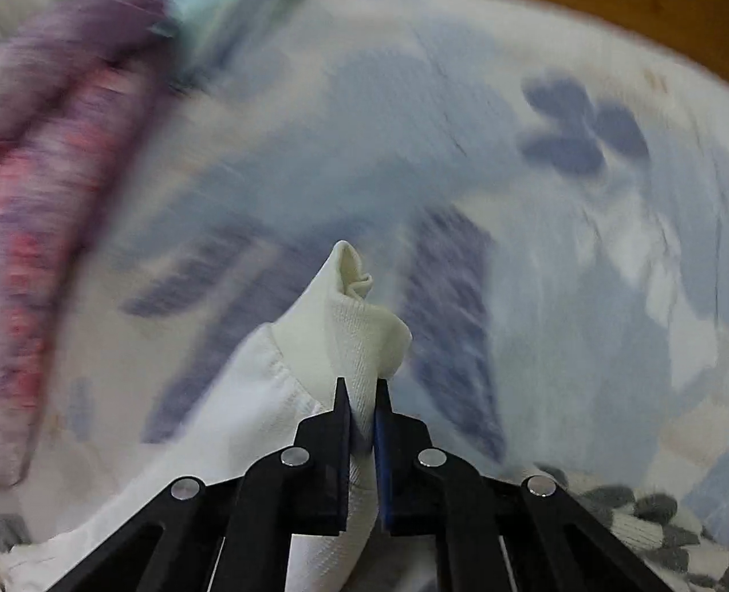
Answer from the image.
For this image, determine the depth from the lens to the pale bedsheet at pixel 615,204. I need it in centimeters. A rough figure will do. Approximately 24 cm.
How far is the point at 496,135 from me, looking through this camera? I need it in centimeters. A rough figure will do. About 28 cm.
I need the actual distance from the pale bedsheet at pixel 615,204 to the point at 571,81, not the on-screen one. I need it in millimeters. Around 169 mm.
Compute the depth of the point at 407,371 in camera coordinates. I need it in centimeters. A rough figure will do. Around 23 cm.
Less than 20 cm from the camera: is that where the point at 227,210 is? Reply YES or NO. NO
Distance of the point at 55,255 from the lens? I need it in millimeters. Looks like 325 mm.
